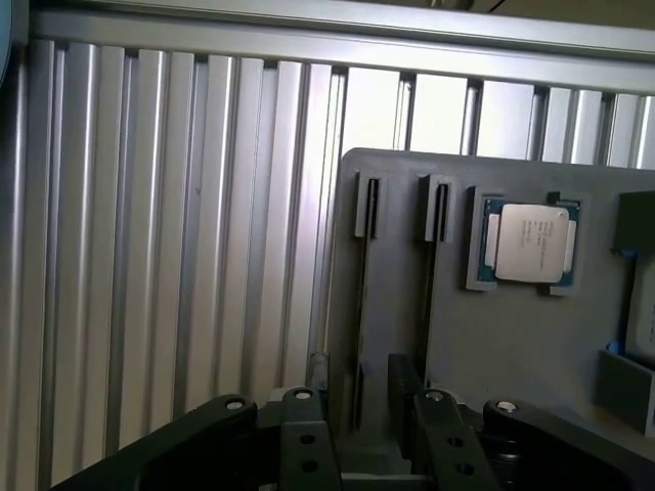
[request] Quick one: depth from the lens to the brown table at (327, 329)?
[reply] no brown table visible
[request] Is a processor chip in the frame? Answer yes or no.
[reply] yes
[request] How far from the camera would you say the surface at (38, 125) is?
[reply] about 0.233 meters
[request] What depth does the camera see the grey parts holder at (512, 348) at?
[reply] about 0.236 meters
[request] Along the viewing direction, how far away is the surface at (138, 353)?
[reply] about 0.241 meters
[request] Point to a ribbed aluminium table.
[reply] (154, 256)
